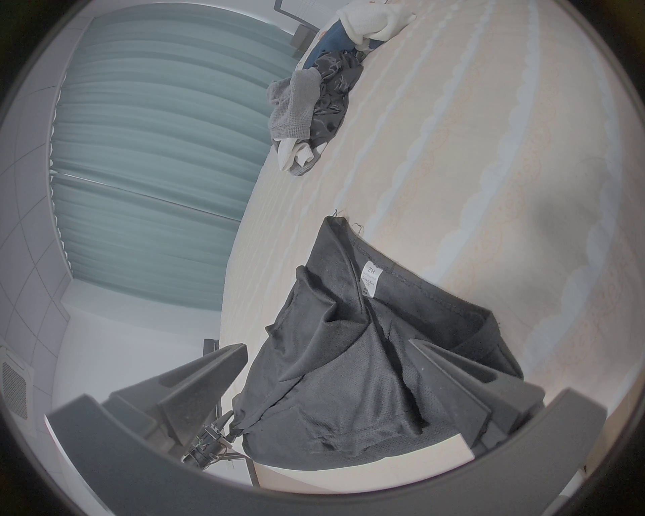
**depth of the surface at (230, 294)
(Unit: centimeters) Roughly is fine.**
92 cm

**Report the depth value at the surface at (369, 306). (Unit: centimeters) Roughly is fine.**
13 cm

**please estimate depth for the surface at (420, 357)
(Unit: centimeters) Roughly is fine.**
7 cm

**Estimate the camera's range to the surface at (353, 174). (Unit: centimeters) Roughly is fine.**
20 cm

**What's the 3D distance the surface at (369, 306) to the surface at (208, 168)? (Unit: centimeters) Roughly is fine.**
170 cm

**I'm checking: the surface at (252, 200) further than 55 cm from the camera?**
Yes

